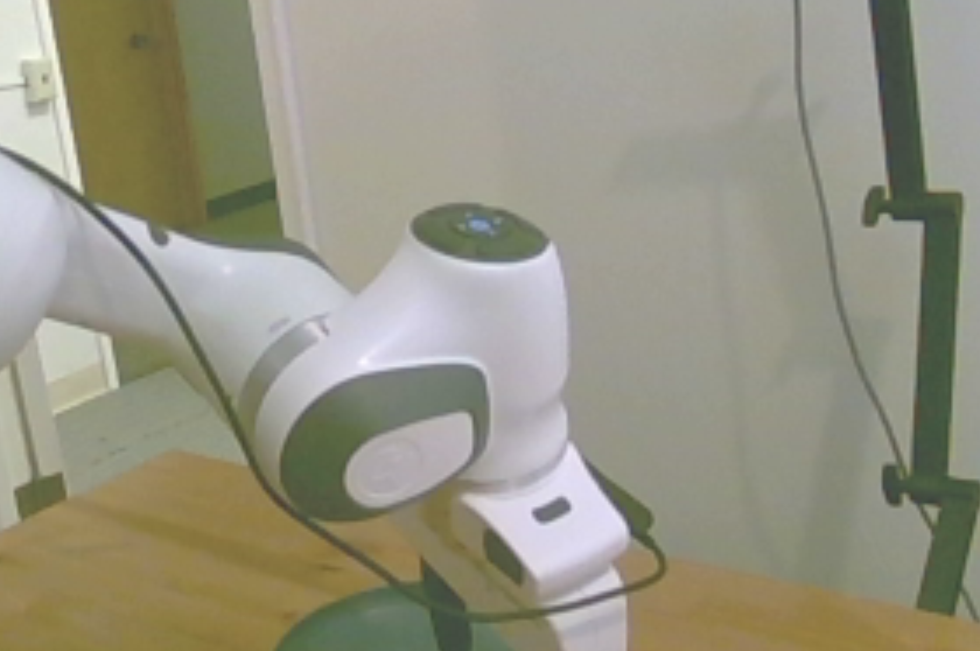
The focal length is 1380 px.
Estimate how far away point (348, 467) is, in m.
0.634
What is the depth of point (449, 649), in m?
0.876
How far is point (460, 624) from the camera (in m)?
0.871
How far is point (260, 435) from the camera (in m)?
0.654
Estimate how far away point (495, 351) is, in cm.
66.5
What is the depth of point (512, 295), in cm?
65.7
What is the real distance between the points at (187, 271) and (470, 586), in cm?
25.4
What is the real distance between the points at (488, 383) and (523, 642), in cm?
17.8
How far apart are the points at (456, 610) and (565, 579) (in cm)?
18.4
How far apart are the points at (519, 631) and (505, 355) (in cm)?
18.0
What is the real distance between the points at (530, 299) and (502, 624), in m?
0.214
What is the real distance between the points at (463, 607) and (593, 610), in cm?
17.1
